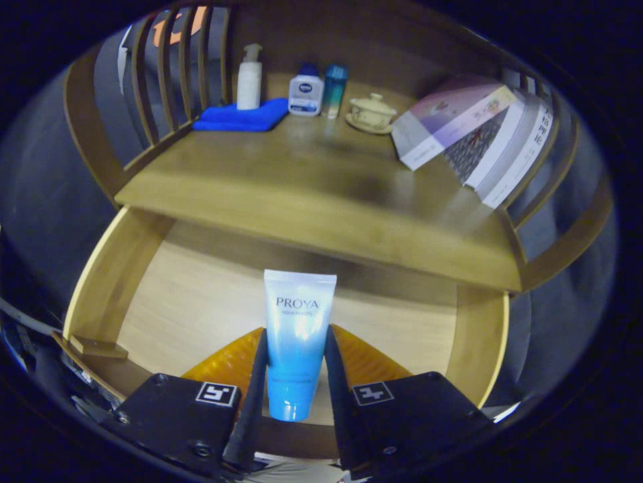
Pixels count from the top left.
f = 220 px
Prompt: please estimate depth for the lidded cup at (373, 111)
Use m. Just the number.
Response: 0.275

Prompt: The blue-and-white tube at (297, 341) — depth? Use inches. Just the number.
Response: 4.7

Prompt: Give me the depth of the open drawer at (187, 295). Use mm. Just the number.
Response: 233

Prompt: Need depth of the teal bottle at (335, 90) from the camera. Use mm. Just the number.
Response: 289

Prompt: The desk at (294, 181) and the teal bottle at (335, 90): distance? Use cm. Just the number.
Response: 25.2

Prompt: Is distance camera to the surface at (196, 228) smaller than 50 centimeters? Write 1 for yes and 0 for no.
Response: 1

